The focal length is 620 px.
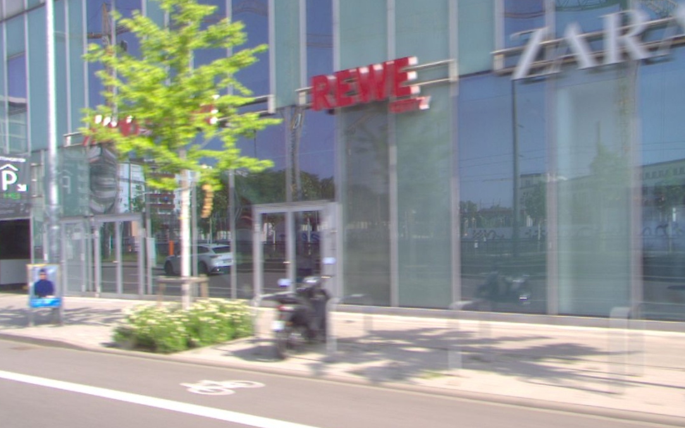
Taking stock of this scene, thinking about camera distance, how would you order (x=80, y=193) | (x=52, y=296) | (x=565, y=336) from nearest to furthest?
(x=565, y=336), (x=52, y=296), (x=80, y=193)

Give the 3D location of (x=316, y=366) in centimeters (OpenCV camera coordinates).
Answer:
(-34, 202, 859)

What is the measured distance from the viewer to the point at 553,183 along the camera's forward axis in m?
10.8

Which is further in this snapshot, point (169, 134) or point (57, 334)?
point (57, 334)

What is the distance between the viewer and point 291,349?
30.0ft

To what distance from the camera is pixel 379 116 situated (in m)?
13.5

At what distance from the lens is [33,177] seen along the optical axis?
22.6m

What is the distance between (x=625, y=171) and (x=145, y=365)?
876 cm

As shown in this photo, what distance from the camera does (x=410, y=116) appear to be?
12869 mm

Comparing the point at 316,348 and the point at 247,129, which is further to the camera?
the point at 247,129

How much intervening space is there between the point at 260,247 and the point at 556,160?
768cm

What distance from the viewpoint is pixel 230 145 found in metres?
12.3

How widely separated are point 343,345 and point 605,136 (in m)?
6.19

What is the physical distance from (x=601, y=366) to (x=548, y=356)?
88cm

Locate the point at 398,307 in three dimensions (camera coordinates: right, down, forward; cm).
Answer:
(120, 187, 1279)

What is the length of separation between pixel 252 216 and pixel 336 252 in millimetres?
2798

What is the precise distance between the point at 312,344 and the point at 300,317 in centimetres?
124

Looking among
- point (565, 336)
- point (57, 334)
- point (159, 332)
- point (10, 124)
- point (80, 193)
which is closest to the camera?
point (565, 336)

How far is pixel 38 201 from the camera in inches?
892

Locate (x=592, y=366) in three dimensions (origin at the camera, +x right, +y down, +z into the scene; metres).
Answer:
(3.20, 1.87, 7.49)

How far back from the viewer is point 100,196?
2078cm

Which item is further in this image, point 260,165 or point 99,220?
point 99,220

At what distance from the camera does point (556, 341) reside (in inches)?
359
